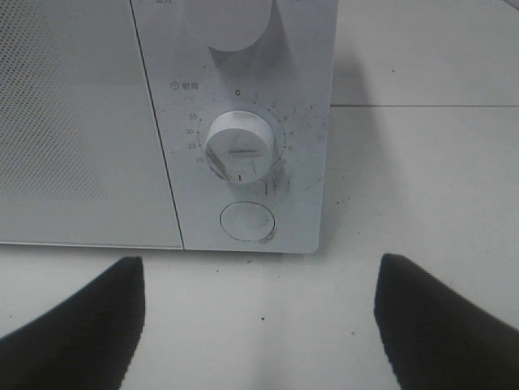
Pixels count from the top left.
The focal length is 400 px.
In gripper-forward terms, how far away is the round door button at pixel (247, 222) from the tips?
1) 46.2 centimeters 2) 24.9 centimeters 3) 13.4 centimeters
3)
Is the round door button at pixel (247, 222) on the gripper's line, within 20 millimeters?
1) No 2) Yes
1)
